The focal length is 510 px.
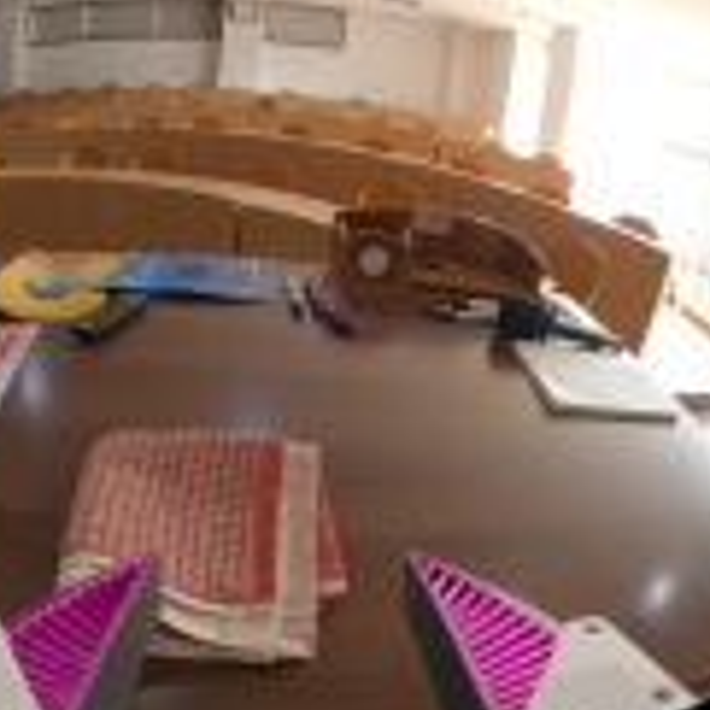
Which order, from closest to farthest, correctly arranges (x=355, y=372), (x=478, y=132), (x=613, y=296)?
(x=355, y=372) < (x=613, y=296) < (x=478, y=132)

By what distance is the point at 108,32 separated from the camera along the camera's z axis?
17.681 feet

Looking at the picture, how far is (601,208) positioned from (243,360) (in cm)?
571.2

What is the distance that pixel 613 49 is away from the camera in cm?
440.3

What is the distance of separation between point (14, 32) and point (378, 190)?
20.133 ft

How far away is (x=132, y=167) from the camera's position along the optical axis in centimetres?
314.5

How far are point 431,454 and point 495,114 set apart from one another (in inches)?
266.01

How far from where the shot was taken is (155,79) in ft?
19.347

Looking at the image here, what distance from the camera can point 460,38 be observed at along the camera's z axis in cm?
619.9

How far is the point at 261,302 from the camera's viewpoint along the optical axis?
805 mm

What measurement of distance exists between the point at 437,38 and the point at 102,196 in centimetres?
593.1

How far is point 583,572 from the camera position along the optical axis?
411 millimetres

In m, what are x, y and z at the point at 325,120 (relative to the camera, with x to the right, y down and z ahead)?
(-0.203, -2.005, 4.070)

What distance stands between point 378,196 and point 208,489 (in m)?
2.740

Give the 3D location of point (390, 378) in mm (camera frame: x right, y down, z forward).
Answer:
(46, 30, 661)

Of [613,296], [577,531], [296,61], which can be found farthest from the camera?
[296,61]

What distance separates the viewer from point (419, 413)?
59.8 cm

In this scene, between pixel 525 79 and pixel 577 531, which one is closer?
pixel 577 531

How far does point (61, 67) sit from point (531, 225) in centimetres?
653.0

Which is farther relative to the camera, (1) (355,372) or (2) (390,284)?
(2) (390,284)

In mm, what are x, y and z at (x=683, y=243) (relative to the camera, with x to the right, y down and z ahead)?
(3364, -1122, 4295)

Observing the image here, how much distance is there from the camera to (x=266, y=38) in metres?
5.886

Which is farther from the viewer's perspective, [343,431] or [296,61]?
[296,61]
